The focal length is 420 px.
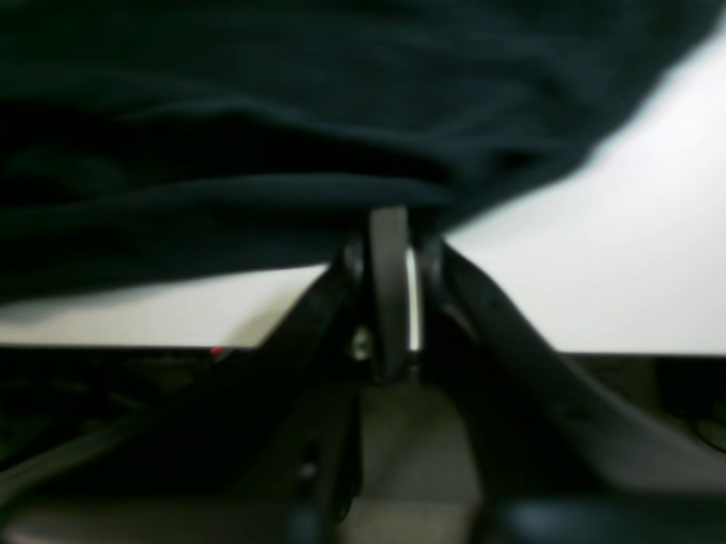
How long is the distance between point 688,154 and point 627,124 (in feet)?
0.09

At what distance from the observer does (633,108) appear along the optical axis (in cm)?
15.4

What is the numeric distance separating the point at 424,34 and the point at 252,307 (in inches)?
4.84

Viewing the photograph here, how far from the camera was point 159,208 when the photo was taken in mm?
155

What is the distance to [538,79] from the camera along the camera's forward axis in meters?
0.14

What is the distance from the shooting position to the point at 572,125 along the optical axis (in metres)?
0.14

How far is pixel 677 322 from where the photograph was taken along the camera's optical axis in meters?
0.15

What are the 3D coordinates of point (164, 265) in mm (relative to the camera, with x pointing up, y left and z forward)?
(2, 74, 165)

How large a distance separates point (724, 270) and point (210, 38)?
0.716ft

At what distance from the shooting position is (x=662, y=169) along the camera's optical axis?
0.506 feet

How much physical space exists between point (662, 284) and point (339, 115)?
0.468 feet

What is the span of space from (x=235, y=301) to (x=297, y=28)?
0.348 ft

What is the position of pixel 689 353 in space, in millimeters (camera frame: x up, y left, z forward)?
(-33, -131, 152)

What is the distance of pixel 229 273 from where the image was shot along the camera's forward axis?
170 millimetres

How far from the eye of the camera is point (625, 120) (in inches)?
6.07

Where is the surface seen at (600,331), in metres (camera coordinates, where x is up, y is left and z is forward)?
(-0.024, -0.096, 0.157)

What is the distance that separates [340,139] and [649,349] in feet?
0.48

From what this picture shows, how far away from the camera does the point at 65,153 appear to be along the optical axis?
16.2cm
